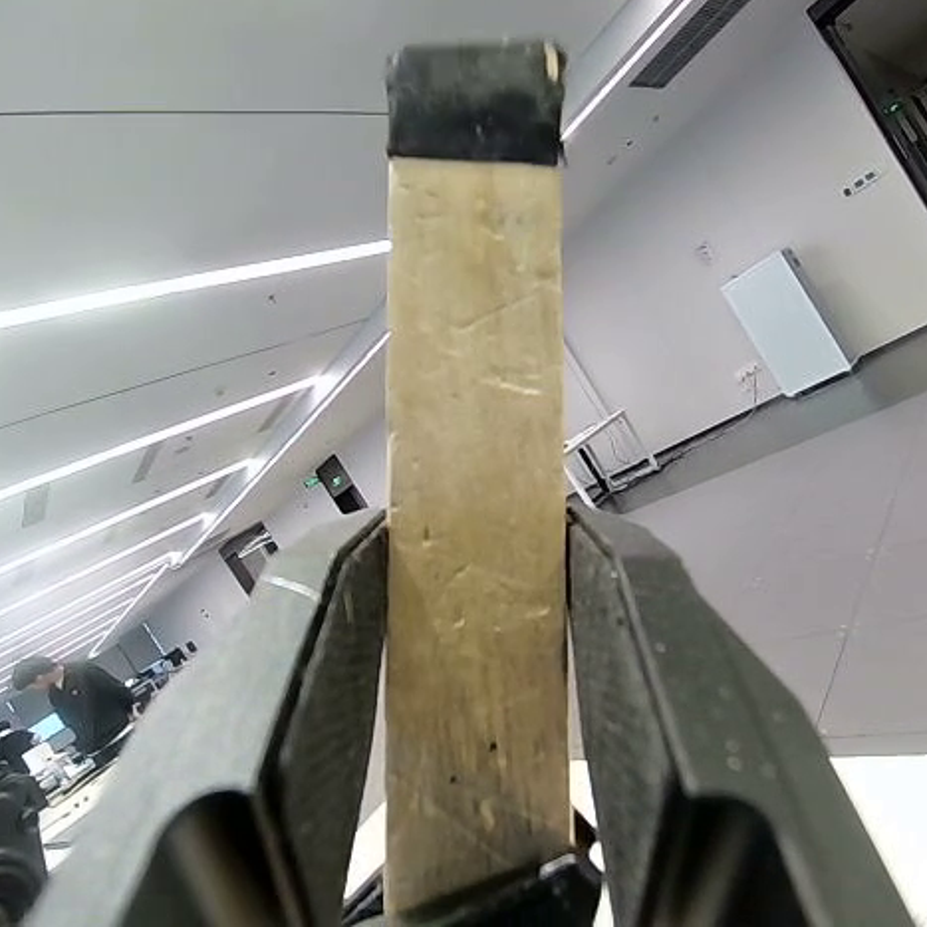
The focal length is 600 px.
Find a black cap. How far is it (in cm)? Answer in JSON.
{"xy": [475, 106], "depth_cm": 9.5}
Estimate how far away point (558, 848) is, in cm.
9.3
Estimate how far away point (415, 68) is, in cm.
9.5
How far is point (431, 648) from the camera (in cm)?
9.1
